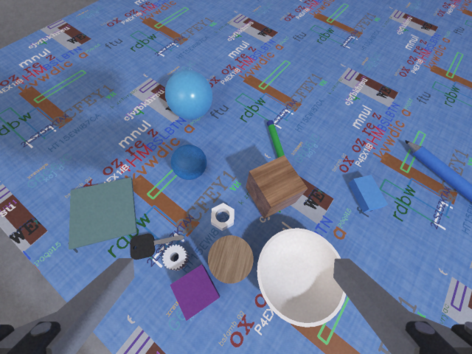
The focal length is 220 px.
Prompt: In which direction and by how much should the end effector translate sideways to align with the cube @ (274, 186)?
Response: It's 1.7 inches to the right.

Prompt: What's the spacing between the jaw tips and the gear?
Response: 5.6 inches from the fingertips.

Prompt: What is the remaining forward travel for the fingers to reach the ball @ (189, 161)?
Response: Close to 5.7 inches.

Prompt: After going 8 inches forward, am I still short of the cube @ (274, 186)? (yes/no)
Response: No

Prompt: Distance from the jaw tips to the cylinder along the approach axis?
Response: Around 3.1 inches to go.

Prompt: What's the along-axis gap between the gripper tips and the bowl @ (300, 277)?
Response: It's 4.5 inches.

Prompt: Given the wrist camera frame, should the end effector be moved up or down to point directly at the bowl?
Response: Direction: down.

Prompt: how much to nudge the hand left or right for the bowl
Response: 2.8 inches to the right or so.

